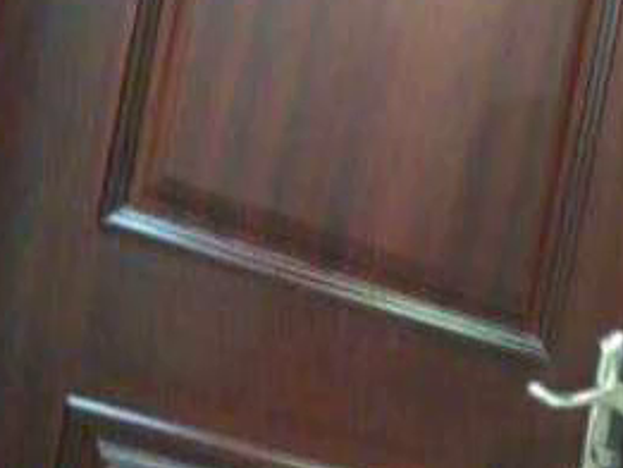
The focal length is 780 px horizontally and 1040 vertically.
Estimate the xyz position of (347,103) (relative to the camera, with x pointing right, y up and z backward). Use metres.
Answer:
(0.040, 0.100, -0.801)

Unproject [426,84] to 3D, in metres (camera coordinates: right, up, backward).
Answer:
(0.121, 0.117, -0.803)

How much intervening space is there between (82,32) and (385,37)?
0.953 ft

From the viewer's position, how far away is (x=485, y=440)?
813 millimetres

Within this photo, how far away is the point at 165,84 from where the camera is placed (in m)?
0.793

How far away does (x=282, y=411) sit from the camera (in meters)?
0.803

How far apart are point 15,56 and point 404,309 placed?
1.351ft

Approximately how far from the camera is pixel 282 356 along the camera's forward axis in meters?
0.801

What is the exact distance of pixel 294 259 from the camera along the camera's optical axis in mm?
801

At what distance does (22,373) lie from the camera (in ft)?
2.593

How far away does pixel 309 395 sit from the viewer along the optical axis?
2.636 ft

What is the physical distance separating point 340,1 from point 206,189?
0.195m

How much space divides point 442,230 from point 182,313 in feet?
0.887

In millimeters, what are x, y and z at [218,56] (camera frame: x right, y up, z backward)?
(-87, 131, -794)

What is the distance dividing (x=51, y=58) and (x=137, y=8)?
86 mm

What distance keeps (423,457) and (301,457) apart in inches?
5.03

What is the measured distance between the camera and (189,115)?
79.4 centimetres

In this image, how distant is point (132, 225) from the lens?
79.0cm
